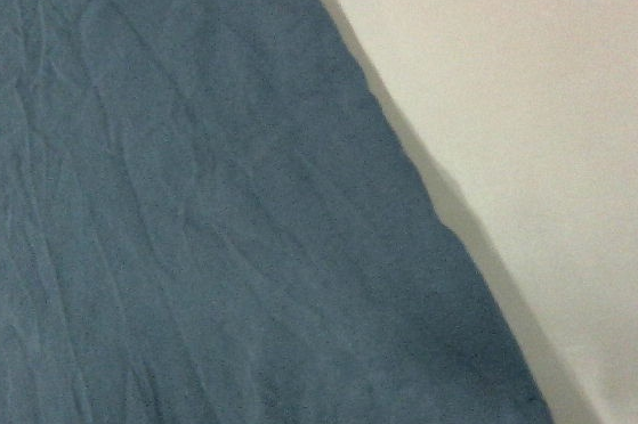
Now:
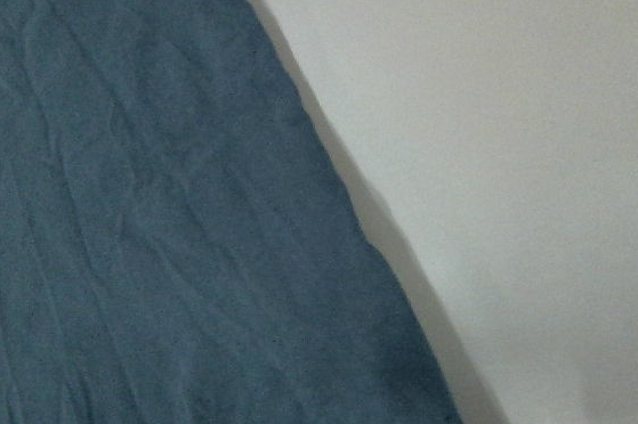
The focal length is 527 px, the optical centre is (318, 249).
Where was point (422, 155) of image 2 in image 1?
[494, 136]
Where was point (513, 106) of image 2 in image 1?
[589, 84]
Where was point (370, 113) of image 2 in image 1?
[438, 96]
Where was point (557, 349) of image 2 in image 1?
out of view
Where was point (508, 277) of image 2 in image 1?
[588, 256]
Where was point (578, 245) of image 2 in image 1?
out of view
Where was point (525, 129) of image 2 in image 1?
[603, 106]
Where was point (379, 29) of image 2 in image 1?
[445, 11]
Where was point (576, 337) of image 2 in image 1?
out of view
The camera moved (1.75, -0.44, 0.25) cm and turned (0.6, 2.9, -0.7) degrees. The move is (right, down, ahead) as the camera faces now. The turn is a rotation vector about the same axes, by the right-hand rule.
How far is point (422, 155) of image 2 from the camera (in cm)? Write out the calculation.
Same point in image 1: (494, 136)
Lens distortion: small
Corrected for the turn = (494, 136) rotated by (-0.6, -2.9, 0.7) degrees = (466, 145)
Parallax in x = 466 - 422 = 44 px
Pixels from centre = 466 - 318 = 148 px
Depth = (focal length * move right - pixels from centre * move ahead) / parallax = (527 * 1.75 - 148 * 0.25) / 44 = (922.25 - 37) / 44 = 885.25 / 44 = 20.1 cm
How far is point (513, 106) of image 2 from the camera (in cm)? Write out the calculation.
Same point in image 1: (589, 84)
Lens distortion: small
Corrected for the turn = (589, 84) rotated by (-0.6, -2.9, 0.7) degrees = (557, 97)
Parallax in x = 557 - 513 = 44 px
Pixels from centre = 557 - 318 = 239 px
Depth = (focal length * move right - pixels from centre * move ahead) / parallax = (527 * 1.75 - 239 * 0.25) / 44 = (922.25 - 59.75) / 44 = 862.5 / 44 = 19.6 cm
